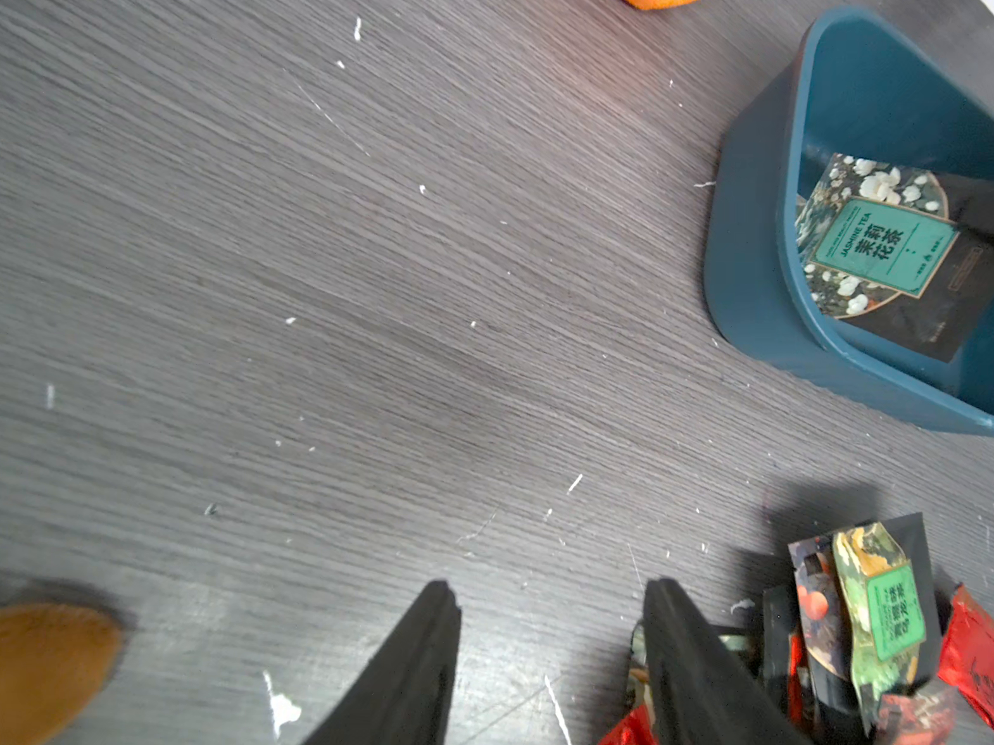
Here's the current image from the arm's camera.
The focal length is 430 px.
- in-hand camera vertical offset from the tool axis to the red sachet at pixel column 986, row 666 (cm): 19 down
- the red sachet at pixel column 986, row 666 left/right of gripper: right
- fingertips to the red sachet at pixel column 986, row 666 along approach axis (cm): 10
